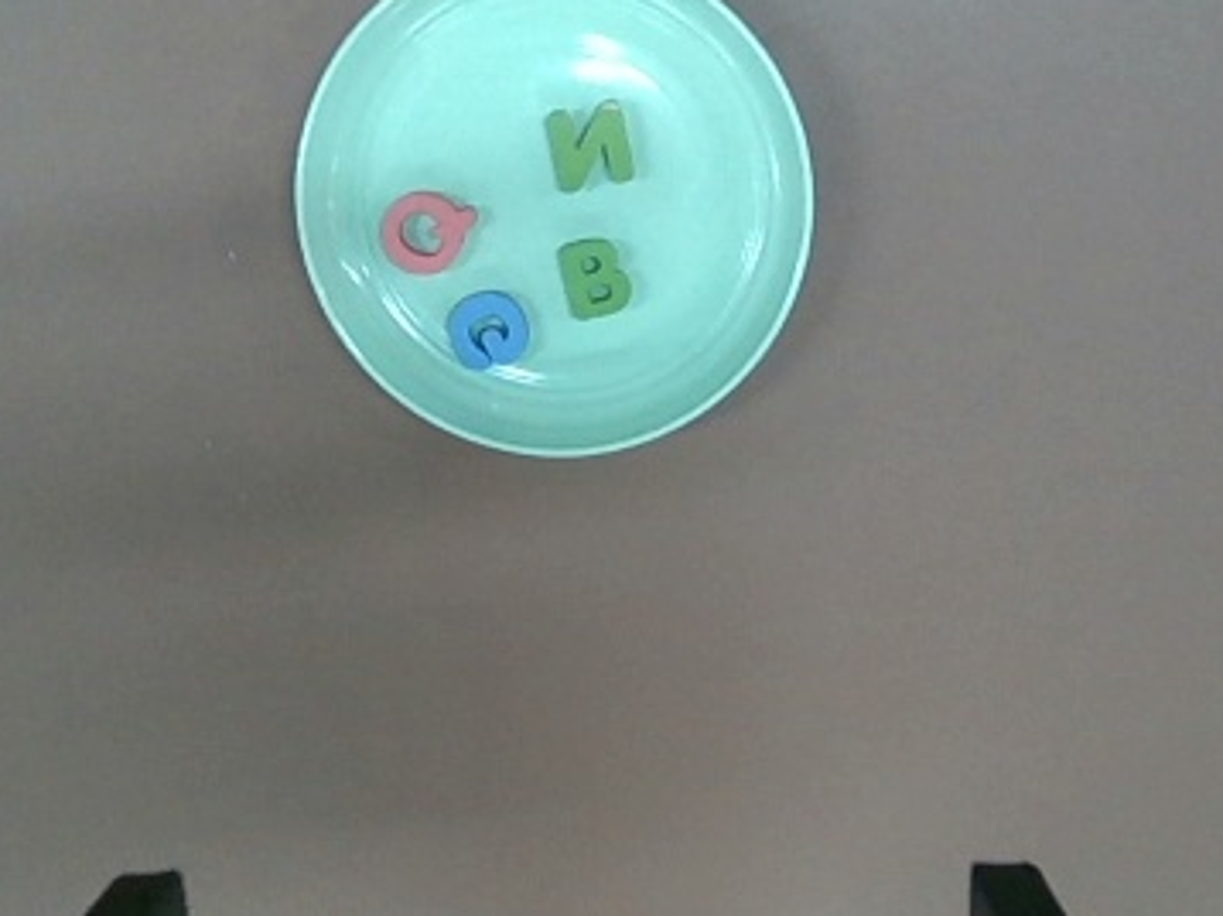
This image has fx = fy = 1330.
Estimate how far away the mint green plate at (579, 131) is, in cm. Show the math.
Physical size ≈ 19.8 cm
Opposite edges: (308, 115), (801, 279)
Size in pixels = √((801 - 308)² + (279 - 115)²) = 520 px
Distance from the camera = focal length × physical size / size in pixels = 1330 × 19.8 / 520 = 50.6 cm
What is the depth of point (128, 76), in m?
0.517
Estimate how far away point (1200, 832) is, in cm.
60.6
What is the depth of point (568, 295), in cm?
53.1
